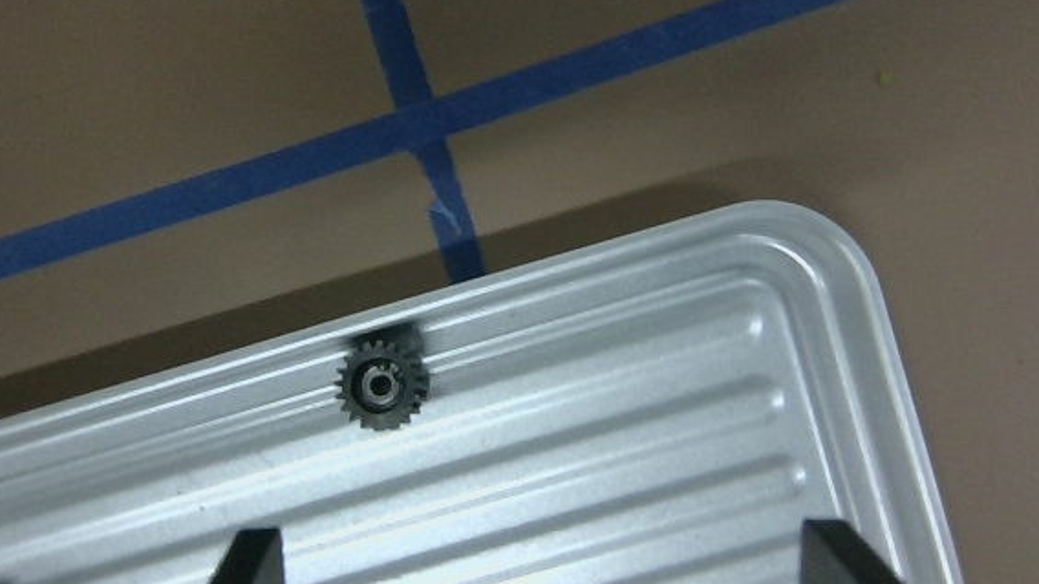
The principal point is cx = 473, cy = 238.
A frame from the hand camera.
[request] so where's the gear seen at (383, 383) relative to the camera? x, y, z please, in inches, axes x right, y down, z forward.
[reply] -0.9, 1.4, 8.2
